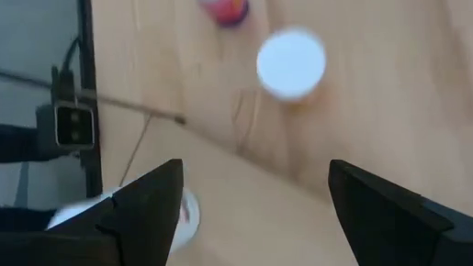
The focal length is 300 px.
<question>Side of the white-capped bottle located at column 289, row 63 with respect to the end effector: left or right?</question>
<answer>Right.</answer>
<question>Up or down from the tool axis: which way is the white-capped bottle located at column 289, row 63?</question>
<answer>Up.</answer>
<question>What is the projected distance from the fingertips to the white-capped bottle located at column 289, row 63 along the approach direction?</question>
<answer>10.0 centimetres.</answer>
